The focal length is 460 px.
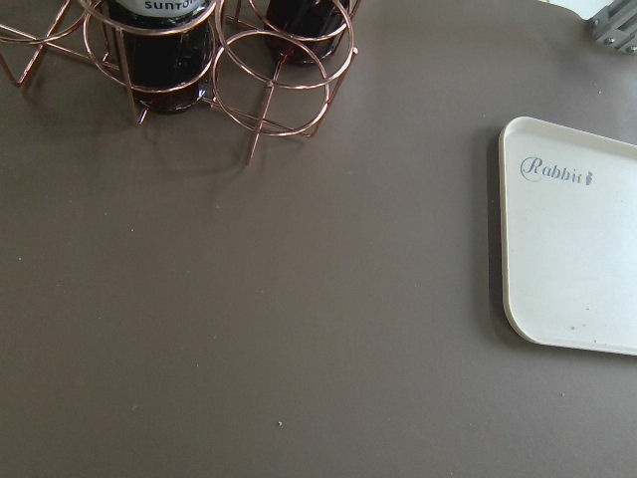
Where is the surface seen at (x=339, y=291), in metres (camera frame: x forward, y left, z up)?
(0.372, -0.017, -0.040)

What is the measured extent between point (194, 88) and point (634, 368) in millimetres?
461

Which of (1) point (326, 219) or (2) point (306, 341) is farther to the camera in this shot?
(1) point (326, 219)

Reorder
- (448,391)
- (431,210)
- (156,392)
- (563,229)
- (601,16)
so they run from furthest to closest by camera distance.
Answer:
1. (601,16)
2. (563,229)
3. (431,210)
4. (448,391)
5. (156,392)

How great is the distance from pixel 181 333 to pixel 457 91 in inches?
13.50

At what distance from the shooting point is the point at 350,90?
1.393 ft

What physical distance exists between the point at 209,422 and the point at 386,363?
0.460 feet

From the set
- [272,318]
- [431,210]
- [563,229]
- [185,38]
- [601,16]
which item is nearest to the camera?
[185,38]

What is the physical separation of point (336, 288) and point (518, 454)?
20.1cm

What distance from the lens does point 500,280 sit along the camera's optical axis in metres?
0.415

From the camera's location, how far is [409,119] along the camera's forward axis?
0.434 meters

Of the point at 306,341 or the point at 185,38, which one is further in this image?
the point at 306,341

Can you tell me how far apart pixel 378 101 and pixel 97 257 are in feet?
0.903

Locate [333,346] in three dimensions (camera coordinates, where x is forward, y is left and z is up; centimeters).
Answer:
(35.9, -1.2, -8.1)

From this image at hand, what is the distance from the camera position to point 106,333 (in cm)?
31.8

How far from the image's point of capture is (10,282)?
0.310 m

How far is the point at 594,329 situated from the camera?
0.427m

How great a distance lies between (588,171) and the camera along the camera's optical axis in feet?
1.562

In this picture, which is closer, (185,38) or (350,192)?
(185,38)

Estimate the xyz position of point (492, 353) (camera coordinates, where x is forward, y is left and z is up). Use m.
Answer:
(0.394, -0.147, -0.095)

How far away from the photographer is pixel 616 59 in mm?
537

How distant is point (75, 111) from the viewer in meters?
0.352

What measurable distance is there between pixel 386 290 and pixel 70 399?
0.793ft
